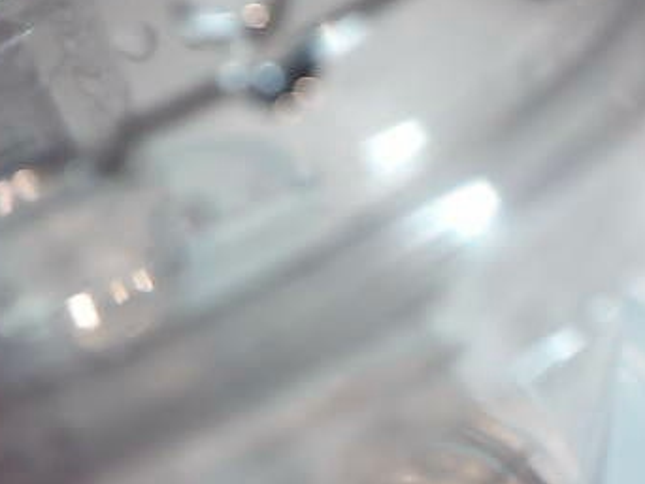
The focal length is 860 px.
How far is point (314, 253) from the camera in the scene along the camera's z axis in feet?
0.77

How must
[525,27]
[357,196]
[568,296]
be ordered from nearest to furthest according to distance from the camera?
[568,296]
[357,196]
[525,27]

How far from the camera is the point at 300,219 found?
24.6 centimetres

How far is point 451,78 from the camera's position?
276mm

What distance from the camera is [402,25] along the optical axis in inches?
11.94

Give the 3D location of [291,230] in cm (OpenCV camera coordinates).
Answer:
(-0.9, -0.3, 24.4)

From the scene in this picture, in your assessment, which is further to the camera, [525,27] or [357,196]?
[525,27]

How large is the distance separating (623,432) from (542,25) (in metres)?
0.16

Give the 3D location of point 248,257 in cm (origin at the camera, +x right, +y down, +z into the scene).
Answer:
(-2.1, 0.4, 24.0)

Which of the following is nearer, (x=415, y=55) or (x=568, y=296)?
(x=568, y=296)

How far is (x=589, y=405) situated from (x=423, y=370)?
40mm

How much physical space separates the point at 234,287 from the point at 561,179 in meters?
0.10

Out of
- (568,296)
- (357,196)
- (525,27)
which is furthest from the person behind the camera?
(525,27)

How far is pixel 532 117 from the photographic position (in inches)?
10.05

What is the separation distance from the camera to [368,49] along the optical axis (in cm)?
29.8

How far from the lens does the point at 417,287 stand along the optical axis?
22.2 cm

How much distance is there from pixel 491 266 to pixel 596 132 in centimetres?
5.8

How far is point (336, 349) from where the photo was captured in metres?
0.21

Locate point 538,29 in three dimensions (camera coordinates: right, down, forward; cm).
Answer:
(7.3, -7.2, 28.4)

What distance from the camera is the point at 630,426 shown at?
6.91 inches

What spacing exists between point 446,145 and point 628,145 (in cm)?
5.3

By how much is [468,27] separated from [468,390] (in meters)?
0.14
